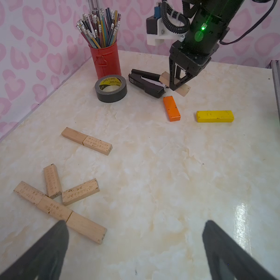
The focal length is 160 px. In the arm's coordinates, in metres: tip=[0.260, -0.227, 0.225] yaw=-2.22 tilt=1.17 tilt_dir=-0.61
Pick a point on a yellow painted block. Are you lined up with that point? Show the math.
Yellow painted block: at (214, 116)
Going straight down, the gripper lands at: (147, 260)
Offset right in the image ≈ 0.194 m
Offset up in the image ≈ 0.288 m
Image right, in the arm's axes = (cos(yaw), sin(yaw)) = (cos(-2.22), sin(-2.22)) = (-0.605, -0.797)
Image up, in the arm's axes = (-sin(yaw), cos(yaw)) = (0.797, -0.605)
Move = offset right * image right + offset up * image up = 0.194 * (-0.605, -0.797) + 0.288 * (0.797, -0.605) = (0.112, -0.329) m
Target = tip + move = (0.260, -0.227) + (0.112, -0.329) = (0.372, -0.556) m
Length of the move = sqrt(0.112^2 + (-0.329)^2) = 0.348 m
Lined up (within 0.02 m)? 0.348 >= 0.02, so no
